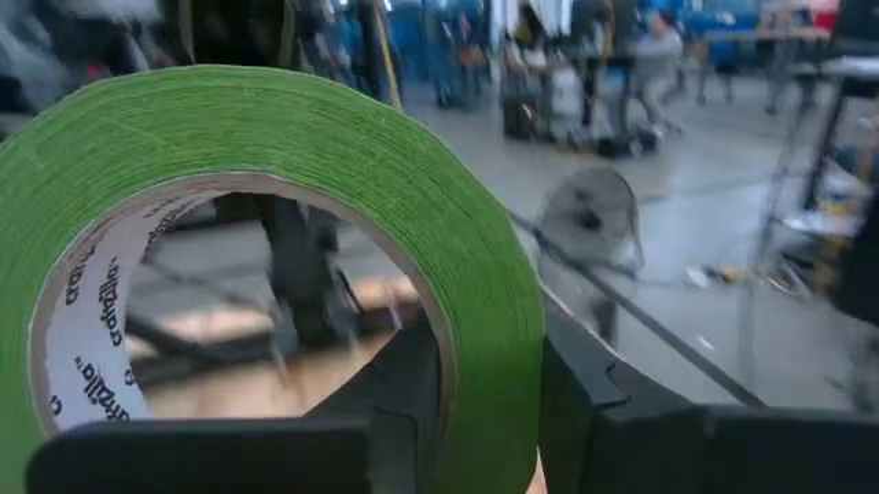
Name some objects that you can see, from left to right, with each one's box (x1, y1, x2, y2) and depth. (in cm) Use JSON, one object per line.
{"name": "wooden table", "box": [146, 279, 547, 494], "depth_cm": 60.4}
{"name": "gray round fan", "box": [537, 169, 644, 332], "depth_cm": 235.1}
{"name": "wooden table", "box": [691, 27, 831, 104], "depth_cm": 585.8}

